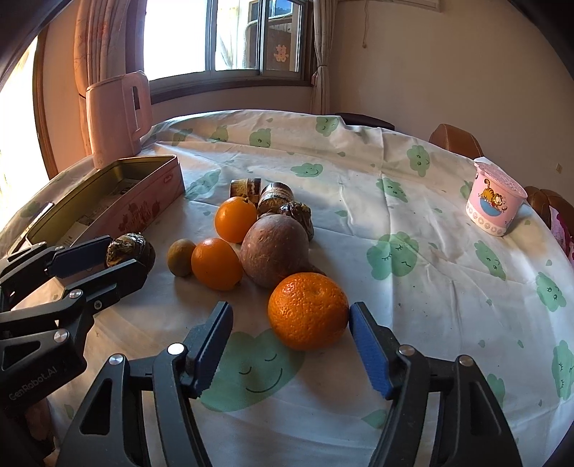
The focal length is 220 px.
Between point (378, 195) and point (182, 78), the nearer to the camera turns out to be point (378, 195).
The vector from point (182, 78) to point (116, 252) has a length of 57 inches.
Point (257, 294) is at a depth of 6 inches.
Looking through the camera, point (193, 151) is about 14 inches away.
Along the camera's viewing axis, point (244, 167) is 12 inches out.
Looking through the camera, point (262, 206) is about 7 inches away.
